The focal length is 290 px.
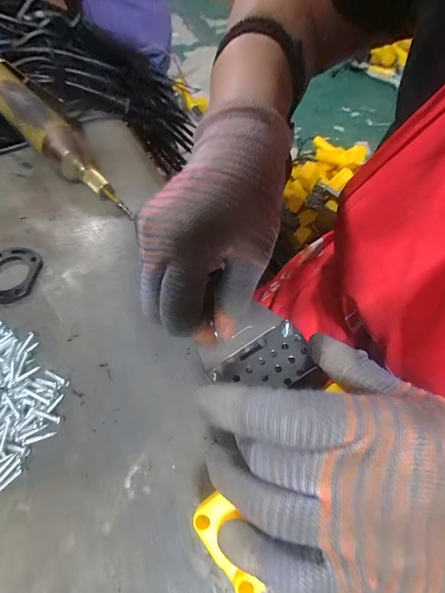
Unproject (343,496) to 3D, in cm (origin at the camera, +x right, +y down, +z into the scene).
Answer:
(4.4, 7.4, 9.6)

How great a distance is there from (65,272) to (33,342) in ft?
0.23

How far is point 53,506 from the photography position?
16.4 cm

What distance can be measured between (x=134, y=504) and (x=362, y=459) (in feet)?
0.49

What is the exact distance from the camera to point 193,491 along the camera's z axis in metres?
0.17

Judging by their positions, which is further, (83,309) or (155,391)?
(83,309)

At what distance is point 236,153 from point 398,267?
11.5cm

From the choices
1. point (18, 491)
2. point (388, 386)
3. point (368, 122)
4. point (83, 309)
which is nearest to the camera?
point (388, 386)

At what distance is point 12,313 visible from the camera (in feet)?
0.79

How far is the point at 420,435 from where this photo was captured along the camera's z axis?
0.324 ft

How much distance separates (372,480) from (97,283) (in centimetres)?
24.7

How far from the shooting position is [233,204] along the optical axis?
0.15 meters

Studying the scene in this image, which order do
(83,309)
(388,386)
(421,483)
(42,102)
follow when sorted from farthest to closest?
1. (42,102)
2. (83,309)
3. (388,386)
4. (421,483)

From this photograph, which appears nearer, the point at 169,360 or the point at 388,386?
the point at 388,386

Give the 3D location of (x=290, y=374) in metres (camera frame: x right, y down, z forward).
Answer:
(0.043, 0.054, 0.182)

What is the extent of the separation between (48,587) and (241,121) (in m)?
0.29

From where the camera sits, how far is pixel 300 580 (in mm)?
94

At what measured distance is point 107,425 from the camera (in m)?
0.19

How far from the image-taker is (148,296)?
0.539ft

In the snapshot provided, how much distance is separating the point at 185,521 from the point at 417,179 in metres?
0.24

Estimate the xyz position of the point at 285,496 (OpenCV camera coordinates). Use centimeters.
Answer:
(2.4, 7.9, 10.2)

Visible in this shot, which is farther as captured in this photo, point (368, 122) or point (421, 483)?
point (368, 122)

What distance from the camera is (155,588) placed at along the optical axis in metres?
0.14
